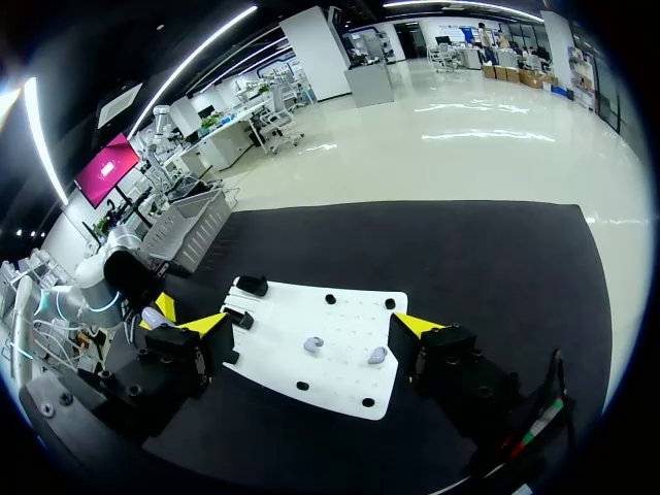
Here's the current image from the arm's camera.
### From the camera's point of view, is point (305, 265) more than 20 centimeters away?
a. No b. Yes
b

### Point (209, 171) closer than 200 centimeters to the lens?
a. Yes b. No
b

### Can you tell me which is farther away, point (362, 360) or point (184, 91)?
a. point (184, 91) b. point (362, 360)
a

